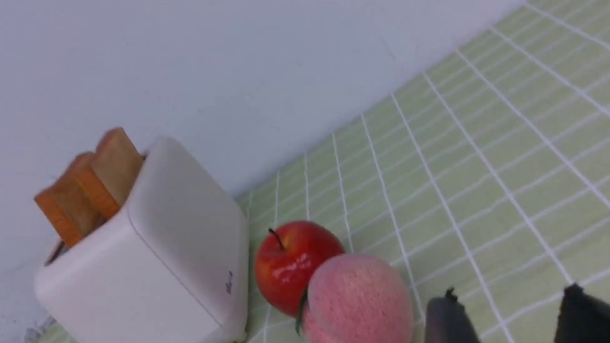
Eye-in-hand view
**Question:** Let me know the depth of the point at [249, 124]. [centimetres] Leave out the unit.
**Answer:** 82

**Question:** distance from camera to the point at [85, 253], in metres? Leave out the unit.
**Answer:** 0.46

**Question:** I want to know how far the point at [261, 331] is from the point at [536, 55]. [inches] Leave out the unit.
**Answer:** 16

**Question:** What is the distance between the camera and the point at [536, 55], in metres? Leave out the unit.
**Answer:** 0.61

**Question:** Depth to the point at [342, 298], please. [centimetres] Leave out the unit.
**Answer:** 37

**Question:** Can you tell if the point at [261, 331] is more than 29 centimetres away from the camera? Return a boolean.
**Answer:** true

